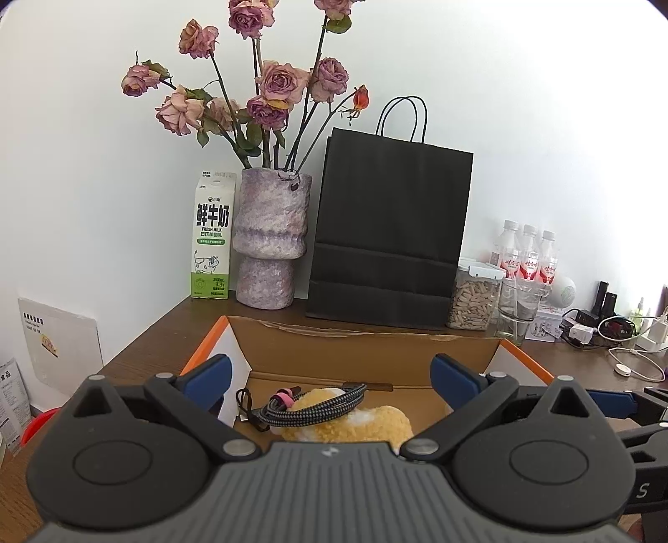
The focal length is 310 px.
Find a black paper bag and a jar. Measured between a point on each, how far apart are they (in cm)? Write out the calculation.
Black paper bag: at (393, 199), depth ≈ 50.2 cm
Jar: at (479, 281), depth ≈ 53.3 cm
Difference in the image plane ≈ 21.9 cm
Depth difference = 53.3 - 50.2 = 3.1 cm
Straight-line distance = sqrt(difference in the image plane^2 + depth difference^2) = sqrt(21.9^2 + 3.1^2) = 22.1 cm
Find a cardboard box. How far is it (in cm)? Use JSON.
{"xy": [284, 355], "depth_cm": 32.4}
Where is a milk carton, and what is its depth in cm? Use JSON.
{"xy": [214, 193], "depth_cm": 50.4}
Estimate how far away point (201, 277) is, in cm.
53.4
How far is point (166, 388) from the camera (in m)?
0.082
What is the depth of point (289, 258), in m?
0.518
